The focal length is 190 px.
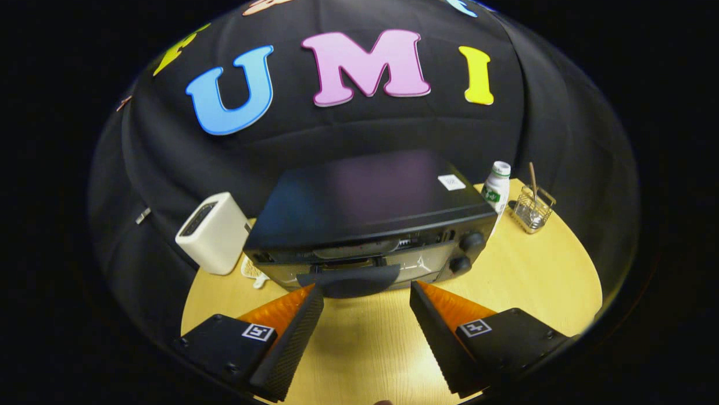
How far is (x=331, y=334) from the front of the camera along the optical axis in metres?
0.245

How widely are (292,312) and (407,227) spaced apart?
0.439 feet

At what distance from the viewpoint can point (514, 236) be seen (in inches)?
13.05

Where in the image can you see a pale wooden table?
(530, 270)

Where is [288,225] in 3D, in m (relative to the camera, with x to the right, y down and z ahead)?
(-0.082, 0.030, 0.209)

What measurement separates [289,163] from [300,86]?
31.1 centimetres

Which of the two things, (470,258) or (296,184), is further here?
(296,184)

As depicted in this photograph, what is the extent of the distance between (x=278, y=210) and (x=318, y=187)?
0.072m

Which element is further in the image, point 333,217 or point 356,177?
point 356,177

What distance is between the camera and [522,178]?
726 millimetres

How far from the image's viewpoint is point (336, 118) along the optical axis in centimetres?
56.5

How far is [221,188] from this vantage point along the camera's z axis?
62.9cm

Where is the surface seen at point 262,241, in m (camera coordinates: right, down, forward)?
(-0.109, 0.049, 0.190)

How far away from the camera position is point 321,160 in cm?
64.5

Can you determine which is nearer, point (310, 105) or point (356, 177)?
point (356, 177)

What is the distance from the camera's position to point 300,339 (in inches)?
3.01

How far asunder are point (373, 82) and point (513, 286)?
72.4cm

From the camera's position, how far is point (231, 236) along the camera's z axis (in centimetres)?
42.8
